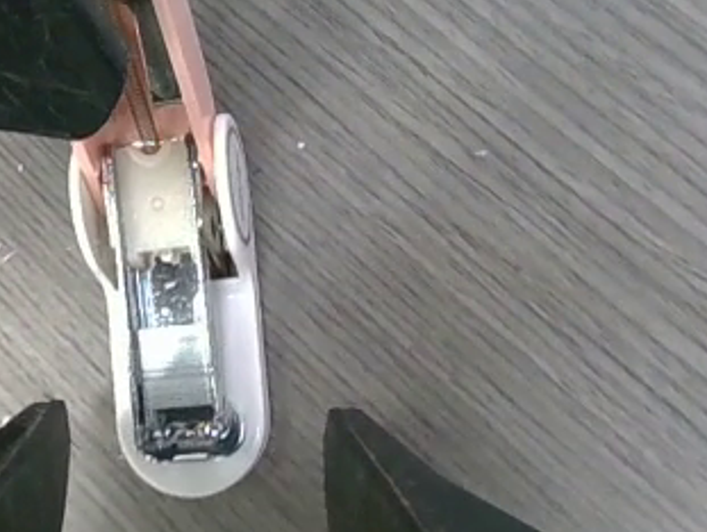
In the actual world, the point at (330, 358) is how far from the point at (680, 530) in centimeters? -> 6.6 cm.
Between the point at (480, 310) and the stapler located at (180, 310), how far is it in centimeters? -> 5.4 cm.
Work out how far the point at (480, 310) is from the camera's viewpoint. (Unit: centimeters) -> 16.5 cm.
